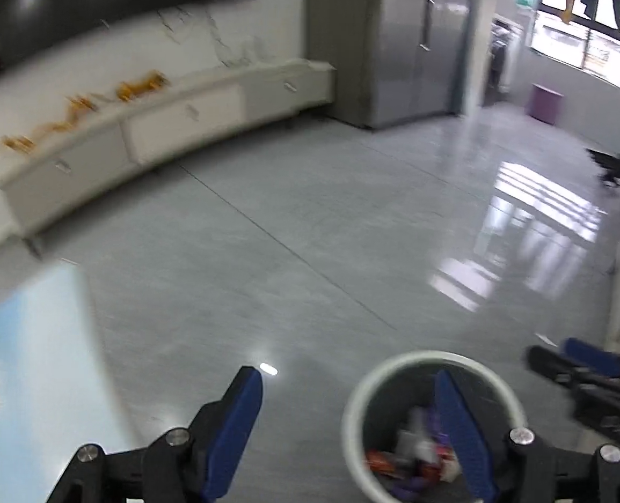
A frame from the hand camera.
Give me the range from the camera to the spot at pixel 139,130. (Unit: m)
1.24m
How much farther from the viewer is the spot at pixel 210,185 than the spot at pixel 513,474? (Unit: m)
1.31m
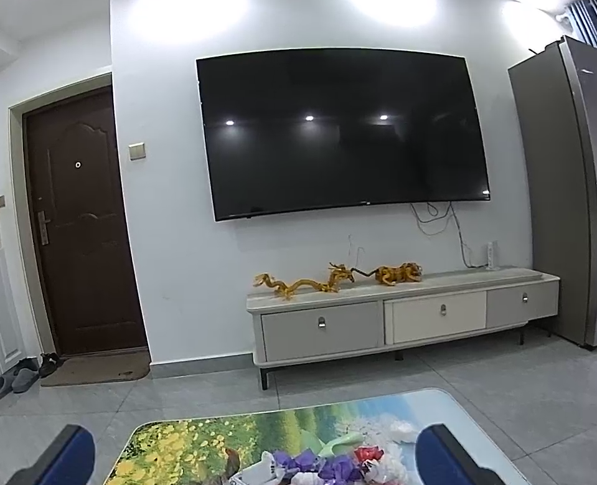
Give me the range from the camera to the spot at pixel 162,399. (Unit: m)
1.69m
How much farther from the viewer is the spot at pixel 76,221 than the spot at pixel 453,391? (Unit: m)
0.97m
